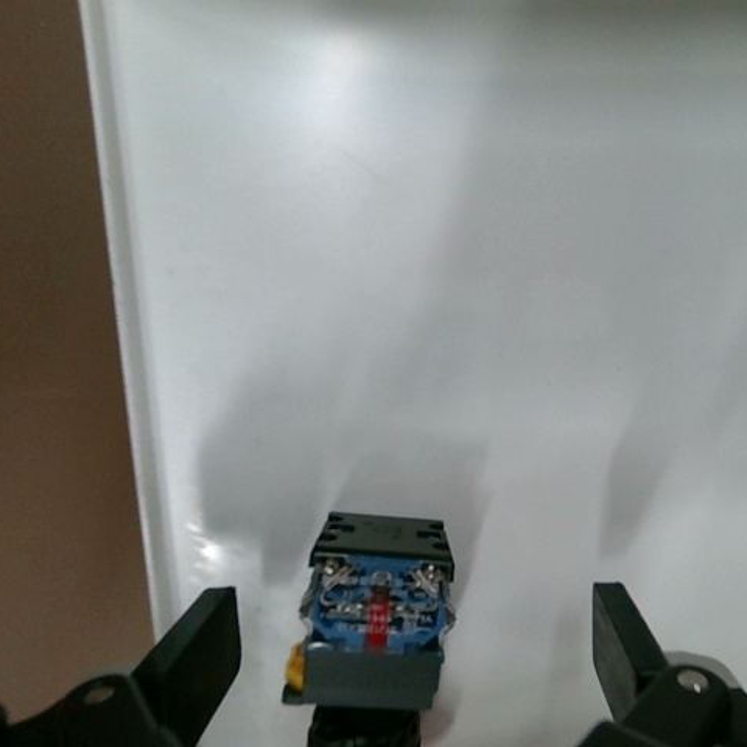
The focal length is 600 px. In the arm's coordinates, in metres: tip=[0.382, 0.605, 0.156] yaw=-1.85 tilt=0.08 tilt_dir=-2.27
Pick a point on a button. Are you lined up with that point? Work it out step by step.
Button: at (377, 606)
Where the gripper would land: (415, 595)
Error right in the picture: about -0.009 m
Error up in the picture: about 0.006 m
Picture right, in the arm's axes = (cos(yaw), sin(yaw)) = (cos(-1.85), sin(-1.85)) = (-0.276, -0.961)
Picture up, in the arm's axes = (-sin(yaw), cos(yaw)) = (0.961, -0.276)
Move = error right * picture right + error up * picture up = -0.009 * (-0.276, -0.961) + 0.006 * (0.961, -0.276) = (0.008, 0.007) m
New position = tip + move = (0.382, 0.605) + (0.008, 0.007) = (0.390, 0.612) m
Distance to move = sqrt(0.008^2 + 0.007^2) = 0.011 m
Lined up (within 0.02 m)? 0.011 < 0.02, so yes
